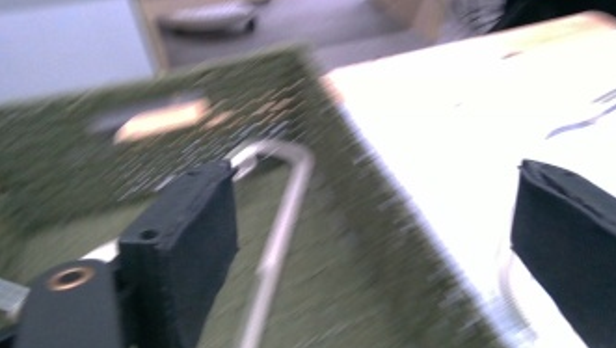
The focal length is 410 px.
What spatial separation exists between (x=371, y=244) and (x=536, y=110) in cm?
30.6

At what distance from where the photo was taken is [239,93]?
0.34 meters

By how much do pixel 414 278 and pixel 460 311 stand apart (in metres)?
0.04

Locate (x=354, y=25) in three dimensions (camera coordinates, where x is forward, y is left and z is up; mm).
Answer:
(1939, -228, 728)

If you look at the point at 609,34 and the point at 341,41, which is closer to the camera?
the point at 609,34

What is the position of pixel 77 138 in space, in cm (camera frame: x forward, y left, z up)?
(31.8, 17.6, 2.7)

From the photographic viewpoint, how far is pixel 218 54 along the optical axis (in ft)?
5.80

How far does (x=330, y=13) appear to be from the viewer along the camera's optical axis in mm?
2033

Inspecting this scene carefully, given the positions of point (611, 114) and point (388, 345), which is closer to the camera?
point (388, 345)

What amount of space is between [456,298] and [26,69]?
1.45 meters

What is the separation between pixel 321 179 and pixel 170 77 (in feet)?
0.49

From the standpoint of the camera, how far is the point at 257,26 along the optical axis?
1949mm

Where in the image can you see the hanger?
(285, 218)

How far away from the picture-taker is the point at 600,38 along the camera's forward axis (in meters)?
0.58

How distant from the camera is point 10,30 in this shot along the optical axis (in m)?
1.17

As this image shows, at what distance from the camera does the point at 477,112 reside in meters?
0.46

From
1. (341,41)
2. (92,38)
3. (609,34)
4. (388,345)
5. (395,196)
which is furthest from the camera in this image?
(341,41)

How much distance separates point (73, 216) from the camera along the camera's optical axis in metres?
0.36
